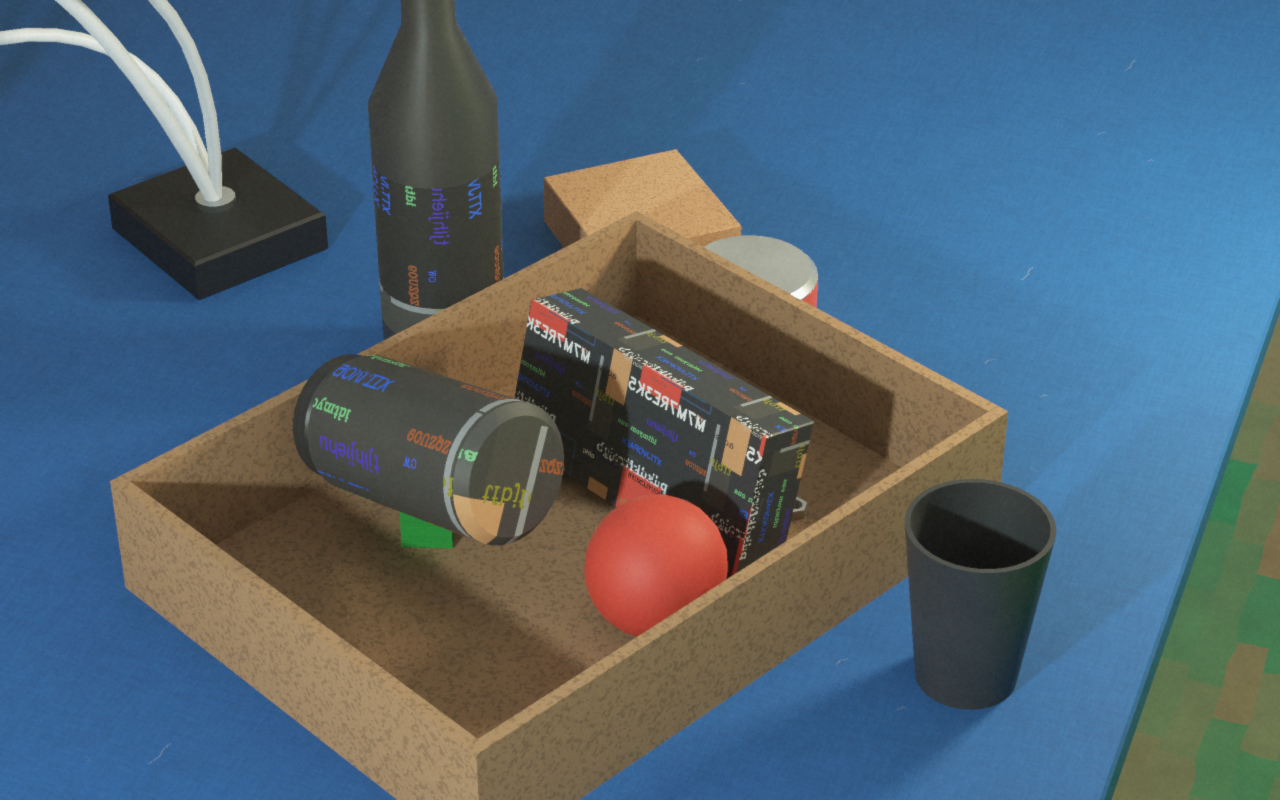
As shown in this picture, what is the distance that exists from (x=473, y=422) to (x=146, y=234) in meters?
0.441

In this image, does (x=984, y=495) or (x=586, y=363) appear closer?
(x=984, y=495)

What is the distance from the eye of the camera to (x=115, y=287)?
5.708 ft

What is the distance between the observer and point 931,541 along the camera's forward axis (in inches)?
55.54

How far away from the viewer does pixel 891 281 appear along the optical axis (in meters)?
1.747

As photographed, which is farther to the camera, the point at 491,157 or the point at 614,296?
the point at 614,296

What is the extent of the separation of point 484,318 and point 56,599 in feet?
1.003

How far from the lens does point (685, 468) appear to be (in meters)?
1.486

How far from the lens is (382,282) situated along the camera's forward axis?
1.618m

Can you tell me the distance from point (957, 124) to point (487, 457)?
64.2 centimetres

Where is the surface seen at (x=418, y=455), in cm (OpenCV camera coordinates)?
(-11.8, 2.9, 141.4)

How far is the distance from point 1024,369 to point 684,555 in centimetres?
35.3

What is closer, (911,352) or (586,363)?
(586,363)

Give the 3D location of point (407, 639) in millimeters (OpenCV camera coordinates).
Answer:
(-127, 131, 1452)

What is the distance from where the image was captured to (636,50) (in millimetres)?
2004

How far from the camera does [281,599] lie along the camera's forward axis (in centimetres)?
136.8

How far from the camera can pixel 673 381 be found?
1481 mm

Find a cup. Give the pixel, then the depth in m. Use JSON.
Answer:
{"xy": [974, 604], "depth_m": 1.357}
